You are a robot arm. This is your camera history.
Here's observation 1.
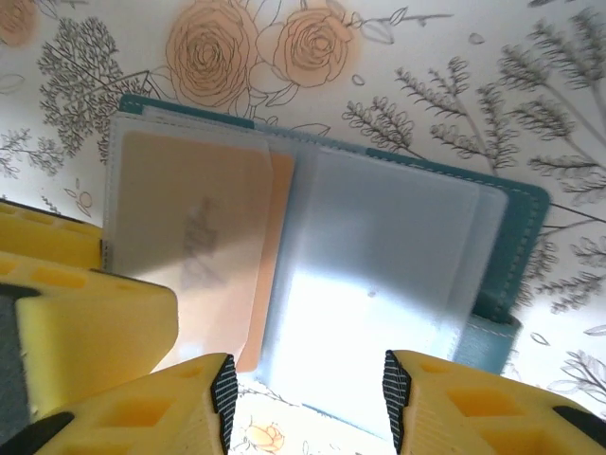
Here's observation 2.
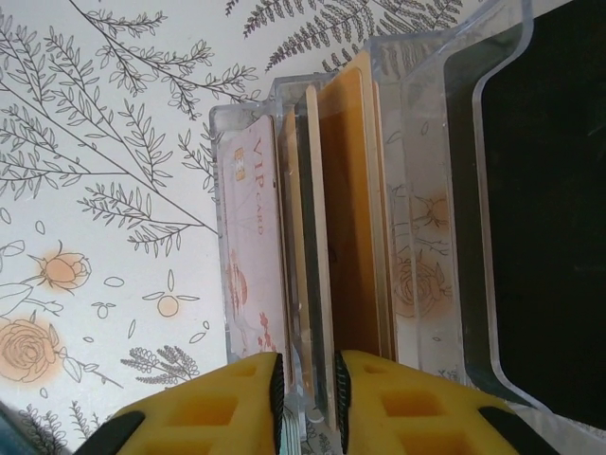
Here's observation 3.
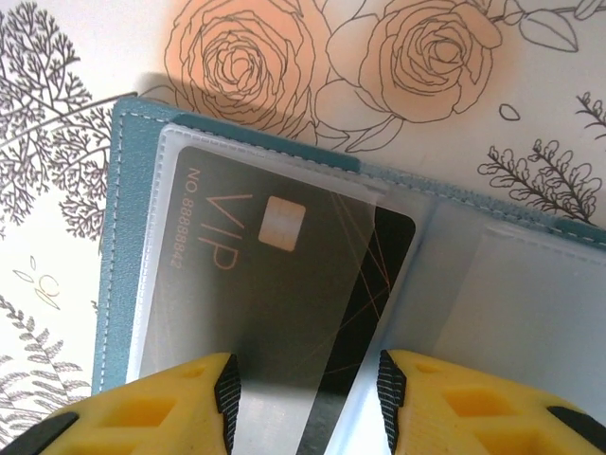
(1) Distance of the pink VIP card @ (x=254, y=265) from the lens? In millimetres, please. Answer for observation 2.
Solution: I'd say 118 mm.
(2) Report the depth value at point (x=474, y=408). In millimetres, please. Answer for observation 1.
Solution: Point (x=474, y=408) sits about 71 mm away.
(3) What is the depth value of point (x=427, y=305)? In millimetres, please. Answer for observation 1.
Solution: It's roughly 117 mm from the lens.
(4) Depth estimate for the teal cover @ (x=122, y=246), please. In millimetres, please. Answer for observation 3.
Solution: Roughly 94 mm from the viewpoint.
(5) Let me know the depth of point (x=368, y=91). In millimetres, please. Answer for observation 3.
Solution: 81 mm or so.
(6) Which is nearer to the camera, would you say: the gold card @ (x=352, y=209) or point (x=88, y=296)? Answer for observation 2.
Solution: Closer: the gold card @ (x=352, y=209)
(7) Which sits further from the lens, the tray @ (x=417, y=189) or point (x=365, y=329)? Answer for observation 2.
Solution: The tray @ (x=417, y=189) sits farther back.
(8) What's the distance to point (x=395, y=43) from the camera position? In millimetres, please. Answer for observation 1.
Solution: I'd estimate 120 mm.
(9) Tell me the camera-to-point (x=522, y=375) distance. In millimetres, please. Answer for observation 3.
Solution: Looks like 85 mm.
